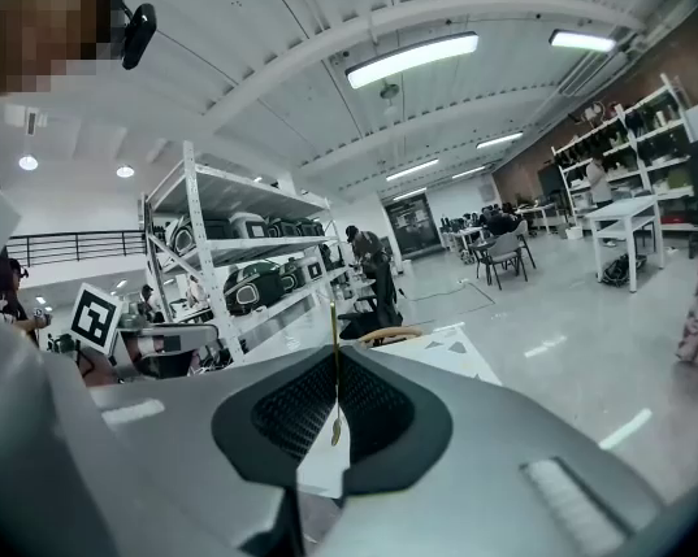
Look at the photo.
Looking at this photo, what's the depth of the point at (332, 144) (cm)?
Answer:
262.2 cm.
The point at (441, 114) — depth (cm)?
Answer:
222.9 cm.
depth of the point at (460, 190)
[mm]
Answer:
4351 mm.
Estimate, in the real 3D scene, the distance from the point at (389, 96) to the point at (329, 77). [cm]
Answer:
62.2 cm.
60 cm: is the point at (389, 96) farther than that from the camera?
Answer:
Yes.
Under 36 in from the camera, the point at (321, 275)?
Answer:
No.
